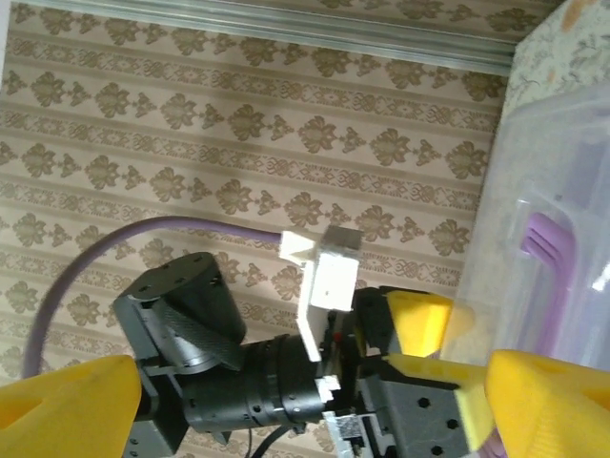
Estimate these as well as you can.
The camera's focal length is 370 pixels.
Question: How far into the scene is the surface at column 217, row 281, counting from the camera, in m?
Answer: 0.235m or so.

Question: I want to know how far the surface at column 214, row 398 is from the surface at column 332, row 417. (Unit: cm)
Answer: Looks like 8.5cm.

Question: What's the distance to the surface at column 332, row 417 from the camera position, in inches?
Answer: 7.8in from the camera.

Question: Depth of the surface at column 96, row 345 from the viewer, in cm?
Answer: It's about 75.1cm away.

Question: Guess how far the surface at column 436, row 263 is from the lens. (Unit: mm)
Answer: Close to 680mm.

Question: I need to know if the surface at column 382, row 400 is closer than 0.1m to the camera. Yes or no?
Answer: no

